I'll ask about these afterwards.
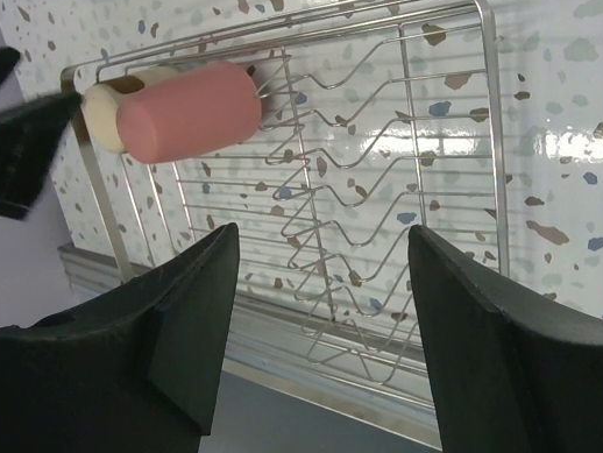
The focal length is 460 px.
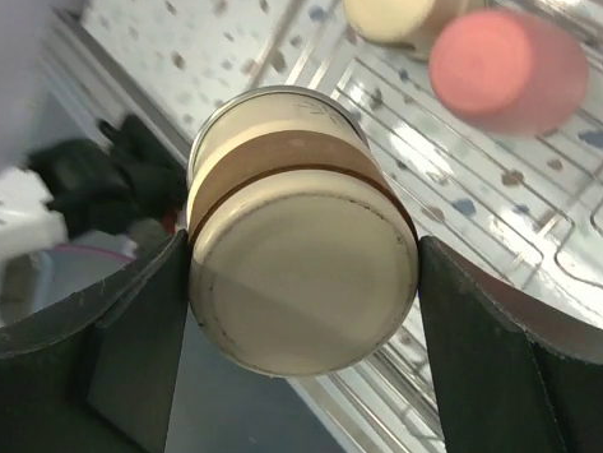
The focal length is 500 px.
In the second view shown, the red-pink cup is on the right.
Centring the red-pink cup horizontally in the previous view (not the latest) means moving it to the right.
